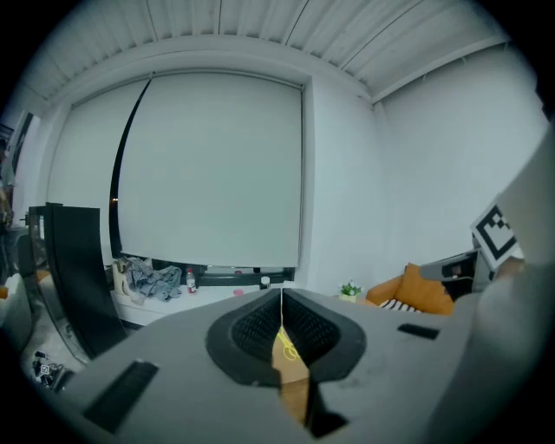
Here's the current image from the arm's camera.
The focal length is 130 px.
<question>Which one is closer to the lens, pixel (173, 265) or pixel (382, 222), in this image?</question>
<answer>Pixel (173, 265).</answer>
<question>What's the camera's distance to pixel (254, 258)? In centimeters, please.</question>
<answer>About 102.4 centimeters.</answer>
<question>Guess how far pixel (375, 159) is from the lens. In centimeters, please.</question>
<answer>About 116.2 centimeters.</answer>
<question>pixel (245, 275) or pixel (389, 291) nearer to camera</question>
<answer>Pixel (389, 291).</answer>
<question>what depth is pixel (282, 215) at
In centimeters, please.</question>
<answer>About 106.8 centimeters.</answer>
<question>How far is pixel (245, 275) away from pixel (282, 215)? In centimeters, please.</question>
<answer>About 70.9 centimeters.</answer>
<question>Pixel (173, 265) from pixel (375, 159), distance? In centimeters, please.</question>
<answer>About 227.7 centimeters.</answer>
